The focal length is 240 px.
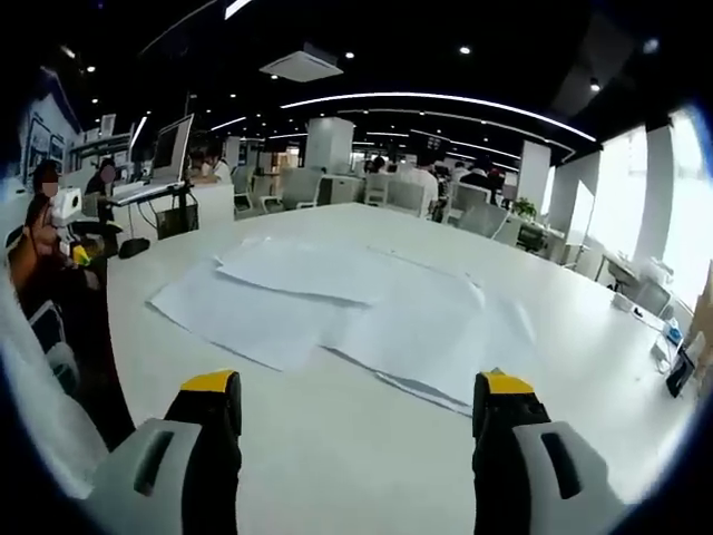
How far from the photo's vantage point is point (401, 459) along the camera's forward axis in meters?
0.141

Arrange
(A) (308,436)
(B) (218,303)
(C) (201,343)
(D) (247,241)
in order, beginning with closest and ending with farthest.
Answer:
(A) (308,436) → (C) (201,343) → (B) (218,303) → (D) (247,241)

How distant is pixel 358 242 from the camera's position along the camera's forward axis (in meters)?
0.624

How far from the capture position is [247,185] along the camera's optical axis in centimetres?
253.7

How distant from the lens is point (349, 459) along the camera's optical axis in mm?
140

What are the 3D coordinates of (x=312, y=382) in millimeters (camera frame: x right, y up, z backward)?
(-43, -110, -210)

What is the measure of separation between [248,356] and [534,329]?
0.444 meters

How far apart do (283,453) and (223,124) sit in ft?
22.492

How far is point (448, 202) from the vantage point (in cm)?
228.7

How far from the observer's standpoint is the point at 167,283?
0.320 metres

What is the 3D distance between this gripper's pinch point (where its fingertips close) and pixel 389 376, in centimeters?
11.8

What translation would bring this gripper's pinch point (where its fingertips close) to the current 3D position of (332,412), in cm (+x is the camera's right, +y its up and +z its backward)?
(-3.3, -7.1, -5.3)

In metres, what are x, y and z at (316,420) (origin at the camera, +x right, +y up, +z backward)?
(-0.034, -0.129, -0.171)

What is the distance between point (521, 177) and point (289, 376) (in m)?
5.941

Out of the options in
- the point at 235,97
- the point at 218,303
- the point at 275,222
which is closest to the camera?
the point at 218,303

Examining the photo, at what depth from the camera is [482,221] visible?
3.690 feet

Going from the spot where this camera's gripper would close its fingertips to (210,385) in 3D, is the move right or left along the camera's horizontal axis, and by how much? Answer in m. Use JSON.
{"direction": "left", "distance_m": 0.065}

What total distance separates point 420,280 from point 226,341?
14.10 inches

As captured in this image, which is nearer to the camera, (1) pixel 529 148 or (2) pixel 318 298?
(2) pixel 318 298

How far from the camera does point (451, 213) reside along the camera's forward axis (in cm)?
230.3

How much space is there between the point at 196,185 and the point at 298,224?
6.131ft

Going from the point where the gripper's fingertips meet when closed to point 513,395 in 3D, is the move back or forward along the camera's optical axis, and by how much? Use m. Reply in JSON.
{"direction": "back", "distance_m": 0.060}

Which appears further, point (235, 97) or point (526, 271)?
point (235, 97)

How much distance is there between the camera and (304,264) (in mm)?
457

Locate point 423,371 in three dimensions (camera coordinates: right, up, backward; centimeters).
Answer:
(7.4, -11.1, -23.6)

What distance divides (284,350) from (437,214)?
2.507 metres
